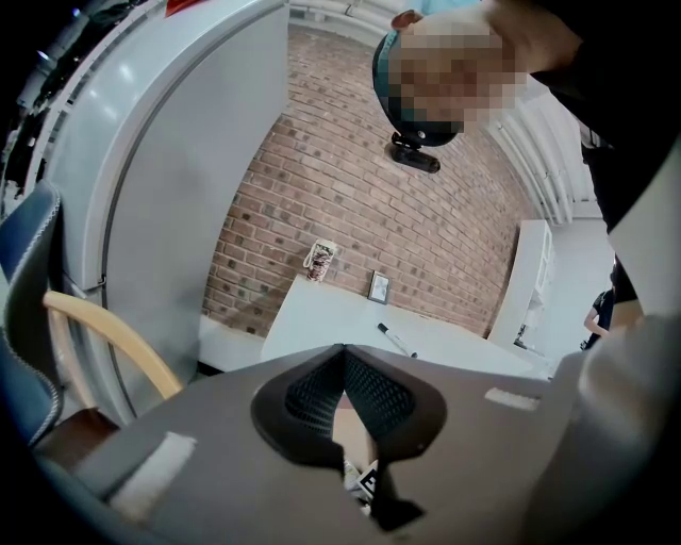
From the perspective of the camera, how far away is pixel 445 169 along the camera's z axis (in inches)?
32.05

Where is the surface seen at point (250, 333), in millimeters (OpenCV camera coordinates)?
(-458, 319, 715)

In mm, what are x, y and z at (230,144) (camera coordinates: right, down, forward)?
(-347, -391, 365)

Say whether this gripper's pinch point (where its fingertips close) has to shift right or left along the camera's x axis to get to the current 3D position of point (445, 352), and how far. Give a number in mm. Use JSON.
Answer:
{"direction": "right", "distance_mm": 297}

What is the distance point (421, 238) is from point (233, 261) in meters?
0.965

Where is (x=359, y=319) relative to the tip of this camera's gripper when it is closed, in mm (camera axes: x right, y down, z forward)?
(39, 86, 328)

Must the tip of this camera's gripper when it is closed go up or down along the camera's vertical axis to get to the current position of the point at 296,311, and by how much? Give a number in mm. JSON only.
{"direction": "down", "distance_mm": 34}

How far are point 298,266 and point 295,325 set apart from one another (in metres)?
0.478

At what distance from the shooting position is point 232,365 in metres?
0.690

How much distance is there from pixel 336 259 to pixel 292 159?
0.513 meters

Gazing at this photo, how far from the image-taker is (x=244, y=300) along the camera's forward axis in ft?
2.257

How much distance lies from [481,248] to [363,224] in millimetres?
962

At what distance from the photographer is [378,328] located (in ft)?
1.375

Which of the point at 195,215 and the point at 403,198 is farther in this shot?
the point at 403,198

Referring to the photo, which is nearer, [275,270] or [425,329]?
[425,329]

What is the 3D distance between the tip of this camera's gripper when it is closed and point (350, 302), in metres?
0.478

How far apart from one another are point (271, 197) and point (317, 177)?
226mm

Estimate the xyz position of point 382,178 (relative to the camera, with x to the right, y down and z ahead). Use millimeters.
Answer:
(203, -464, 740)

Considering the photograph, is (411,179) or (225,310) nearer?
(225,310)

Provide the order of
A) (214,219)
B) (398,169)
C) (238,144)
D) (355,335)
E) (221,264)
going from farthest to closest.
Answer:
(398,169), (221,264), (214,219), (238,144), (355,335)

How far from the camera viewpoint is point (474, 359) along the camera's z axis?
1.367 feet

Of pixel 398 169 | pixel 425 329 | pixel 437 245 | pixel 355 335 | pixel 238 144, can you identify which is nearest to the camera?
pixel 355 335

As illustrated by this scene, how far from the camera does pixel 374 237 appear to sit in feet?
2.558

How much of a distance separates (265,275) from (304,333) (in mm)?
527

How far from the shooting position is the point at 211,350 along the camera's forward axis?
25.76 inches

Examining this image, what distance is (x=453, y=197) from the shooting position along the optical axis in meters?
0.856

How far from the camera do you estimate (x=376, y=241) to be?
0.784 metres
